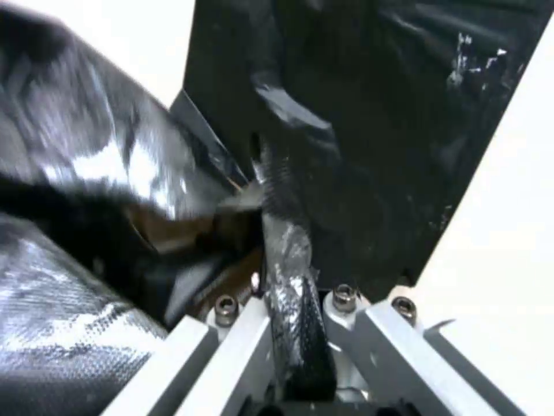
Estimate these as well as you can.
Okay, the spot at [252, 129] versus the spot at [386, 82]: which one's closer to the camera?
The spot at [386, 82]

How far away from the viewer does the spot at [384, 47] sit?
About 9.0 inches

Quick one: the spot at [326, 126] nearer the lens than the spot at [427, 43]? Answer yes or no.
No

